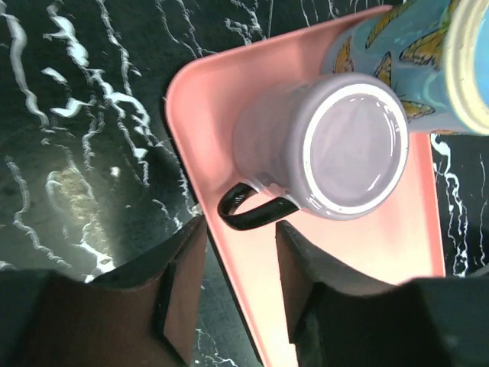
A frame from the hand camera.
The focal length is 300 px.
Suppose you trimmed away the left half of the picture. Would most of the mug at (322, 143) remain?
A) yes
B) no
A)
Compared with the right side of the image, does the left side show more or less of the mug?
A) less
B) more
A)
